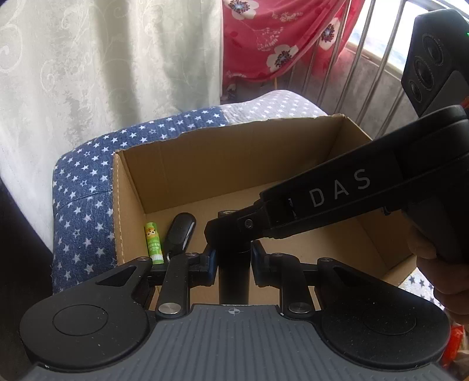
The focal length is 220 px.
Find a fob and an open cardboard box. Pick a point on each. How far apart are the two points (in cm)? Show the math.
Fob: pixel (179, 231), depth ≈ 25.7 cm
Open cardboard box: pixel (229, 164), depth ≈ 28.3 cm
Difference across the image ≈ 10.2 cm
Depth difference = 28.3 - 25.7 = 2.6 cm
Straight-line distance = √(difference across the image² + depth difference²) = √(10.2² + 2.6²) = 10.5 cm
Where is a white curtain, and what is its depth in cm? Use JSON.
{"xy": [103, 73], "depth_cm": 59.2}
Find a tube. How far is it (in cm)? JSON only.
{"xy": [153, 240], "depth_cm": 23.4}
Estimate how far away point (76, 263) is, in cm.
22.7
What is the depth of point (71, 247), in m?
0.240
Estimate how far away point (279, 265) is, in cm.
9.6
